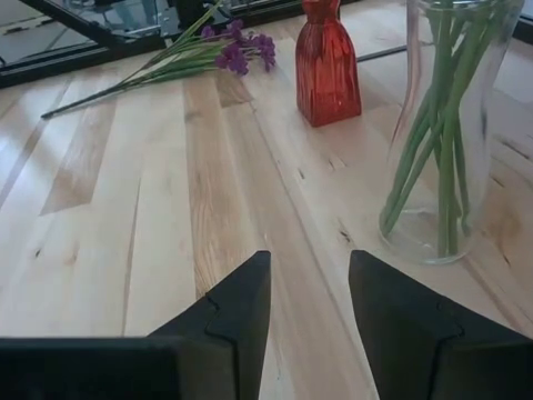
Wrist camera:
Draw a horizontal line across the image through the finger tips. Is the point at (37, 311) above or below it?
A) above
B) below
B
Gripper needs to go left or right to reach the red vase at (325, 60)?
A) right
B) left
A
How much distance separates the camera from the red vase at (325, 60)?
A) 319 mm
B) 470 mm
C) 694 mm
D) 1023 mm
A
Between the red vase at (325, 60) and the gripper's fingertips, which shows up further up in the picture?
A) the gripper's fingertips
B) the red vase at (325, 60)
B
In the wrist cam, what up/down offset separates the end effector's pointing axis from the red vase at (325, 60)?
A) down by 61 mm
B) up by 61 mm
B
